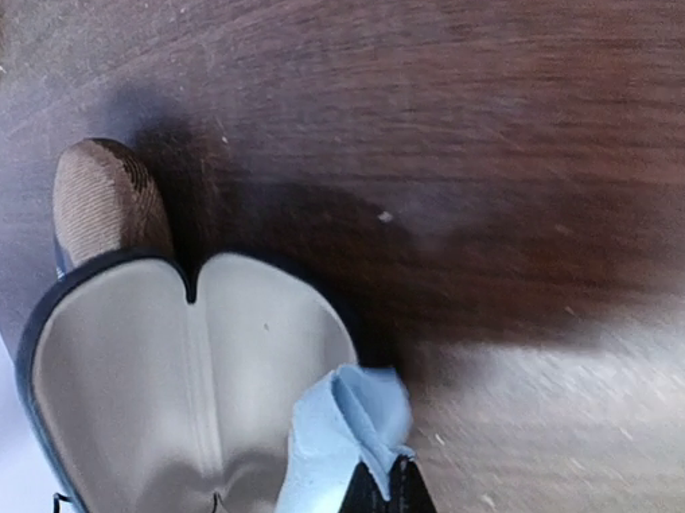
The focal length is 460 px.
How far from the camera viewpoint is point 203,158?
138 mm

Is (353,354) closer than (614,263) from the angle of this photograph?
No

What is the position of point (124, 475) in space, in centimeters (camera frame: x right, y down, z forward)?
(-7.3, 7.2, 12.8)

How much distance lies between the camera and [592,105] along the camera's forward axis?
0.255ft

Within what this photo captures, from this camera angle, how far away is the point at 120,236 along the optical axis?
130 millimetres

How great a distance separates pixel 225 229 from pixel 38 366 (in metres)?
0.074

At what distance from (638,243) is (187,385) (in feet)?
0.465

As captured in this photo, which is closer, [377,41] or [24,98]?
[377,41]

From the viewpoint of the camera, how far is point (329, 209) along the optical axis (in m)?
0.120

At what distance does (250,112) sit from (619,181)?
0.096 meters

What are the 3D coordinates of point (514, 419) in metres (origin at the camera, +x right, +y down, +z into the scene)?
(0.047, 0.045, 0.114)

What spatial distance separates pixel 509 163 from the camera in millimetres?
91

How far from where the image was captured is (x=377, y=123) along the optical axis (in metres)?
0.104

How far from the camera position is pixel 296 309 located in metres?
0.122

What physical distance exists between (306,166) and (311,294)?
0.033 meters

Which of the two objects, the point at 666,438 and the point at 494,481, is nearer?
the point at 666,438

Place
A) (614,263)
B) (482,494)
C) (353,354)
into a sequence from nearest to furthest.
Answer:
1. (614,263)
2. (353,354)
3. (482,494)

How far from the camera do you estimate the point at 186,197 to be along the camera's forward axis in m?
0.149

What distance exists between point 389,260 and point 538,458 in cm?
7.3

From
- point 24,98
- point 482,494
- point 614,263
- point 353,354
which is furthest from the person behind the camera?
point 24,98

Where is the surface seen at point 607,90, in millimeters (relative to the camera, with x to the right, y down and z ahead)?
(52, -32, 75)

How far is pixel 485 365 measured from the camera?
4.44 inches

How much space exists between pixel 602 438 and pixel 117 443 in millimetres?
140
